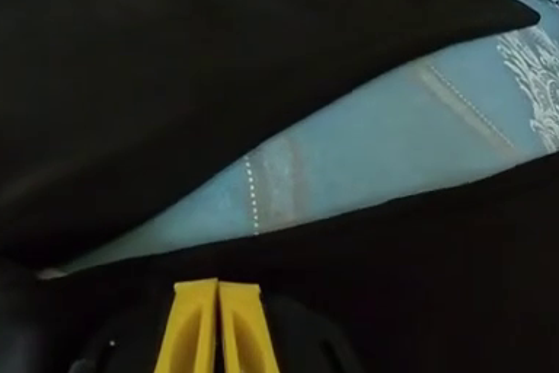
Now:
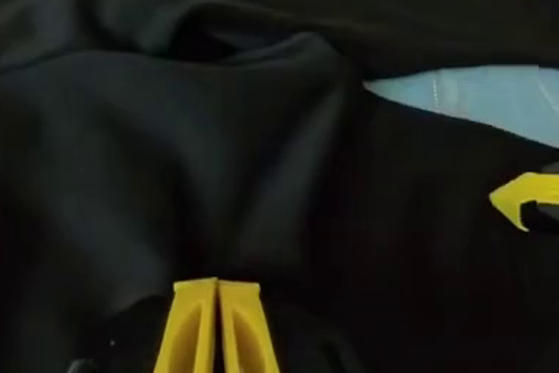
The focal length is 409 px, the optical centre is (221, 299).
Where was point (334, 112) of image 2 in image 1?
out of view
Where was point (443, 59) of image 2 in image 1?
[260, 121]
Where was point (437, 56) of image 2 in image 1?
[249, 122]
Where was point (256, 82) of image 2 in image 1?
out of view
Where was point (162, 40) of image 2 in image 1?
out of view
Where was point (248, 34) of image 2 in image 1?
out of view
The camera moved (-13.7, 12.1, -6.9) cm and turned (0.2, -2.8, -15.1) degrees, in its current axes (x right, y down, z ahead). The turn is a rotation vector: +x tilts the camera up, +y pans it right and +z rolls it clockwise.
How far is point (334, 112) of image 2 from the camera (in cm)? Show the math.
Match in image 1: out of view, so can't triangulate
Depth by eye ≈ 21.0 cm
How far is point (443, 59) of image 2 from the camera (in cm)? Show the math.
Match in image 1: (260, 121)
Lens distortion: too large to triangulate
Depth by eye ≈ 29.8 cm
